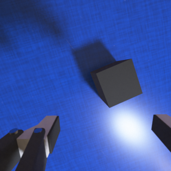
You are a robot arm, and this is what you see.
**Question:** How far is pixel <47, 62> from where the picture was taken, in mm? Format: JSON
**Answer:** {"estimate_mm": 187}

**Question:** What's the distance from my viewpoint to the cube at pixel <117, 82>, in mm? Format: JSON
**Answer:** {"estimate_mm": 152}

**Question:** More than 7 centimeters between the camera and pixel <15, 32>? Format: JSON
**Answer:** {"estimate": true}

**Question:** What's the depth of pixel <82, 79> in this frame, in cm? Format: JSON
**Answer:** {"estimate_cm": 19.9}

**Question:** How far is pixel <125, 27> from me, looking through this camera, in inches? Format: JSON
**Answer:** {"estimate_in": 7.6}

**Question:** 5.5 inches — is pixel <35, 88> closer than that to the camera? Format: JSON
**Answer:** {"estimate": false}

